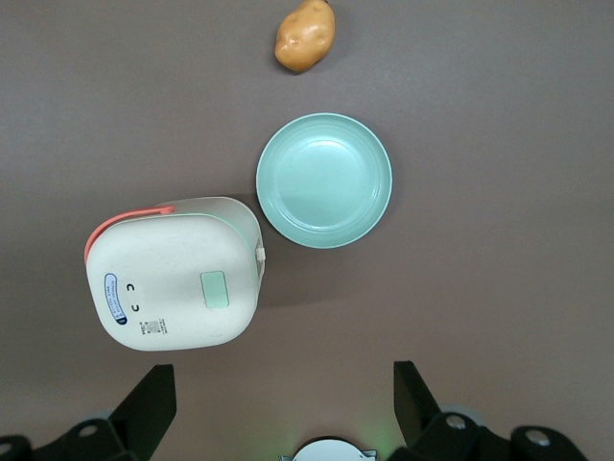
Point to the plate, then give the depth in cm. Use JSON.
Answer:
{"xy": [325, 179], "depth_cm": 56.5}

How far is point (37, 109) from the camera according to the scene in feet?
1.77

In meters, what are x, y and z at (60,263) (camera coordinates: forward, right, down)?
(0.603, -0.412, 0.053)

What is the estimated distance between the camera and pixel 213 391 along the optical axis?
671 millimetres

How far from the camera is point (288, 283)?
2.019ft

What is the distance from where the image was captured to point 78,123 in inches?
21.43

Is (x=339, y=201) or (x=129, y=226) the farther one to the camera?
(x=339, y=201)

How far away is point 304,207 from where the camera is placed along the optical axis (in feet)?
1.89

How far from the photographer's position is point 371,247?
600 mm

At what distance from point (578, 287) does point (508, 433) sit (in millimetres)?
313

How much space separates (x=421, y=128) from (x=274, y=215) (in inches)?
10.10

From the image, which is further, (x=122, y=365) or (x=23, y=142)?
(x=122, y=365)

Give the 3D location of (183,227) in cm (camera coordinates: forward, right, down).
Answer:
(40.6, -14.0, -0.4)

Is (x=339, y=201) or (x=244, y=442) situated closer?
(x=339, y=201)

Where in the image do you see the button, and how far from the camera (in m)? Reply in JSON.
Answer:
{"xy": [215, 289], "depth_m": 0.417}

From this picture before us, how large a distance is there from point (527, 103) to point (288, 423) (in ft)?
2.22

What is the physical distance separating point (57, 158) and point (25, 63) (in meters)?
0.14

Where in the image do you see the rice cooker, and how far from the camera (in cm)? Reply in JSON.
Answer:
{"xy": [173, 279], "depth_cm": 41.2}

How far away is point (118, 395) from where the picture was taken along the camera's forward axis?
0.67m

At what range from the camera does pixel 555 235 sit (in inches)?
23.51
